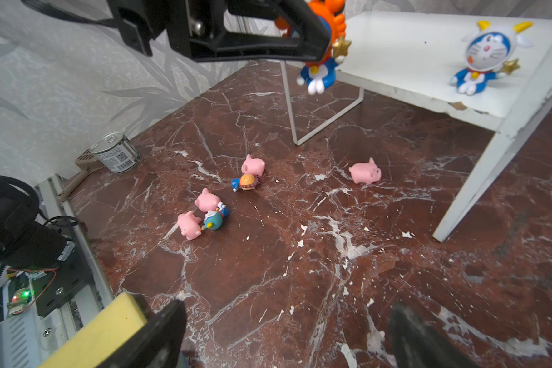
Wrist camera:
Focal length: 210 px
Ranking the objects by how close they appear to the image's bottom edge, closest first, does the orange-headed figurine rank above the pink pig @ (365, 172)?
=> No.
If every pixel's x were replaced by width minus x, which side would the pink pig land on, right or left?
=> Left.
With sorted(objs, key=lambda o: -o.x), would the pink pig appear before or after a detection at the image's centre column?
=> Before.
If a horizontal line sweeps up the photo from its bottom edge, which would it touch first, the pink pig or the orange-headed figurine?
=> The pink pig.
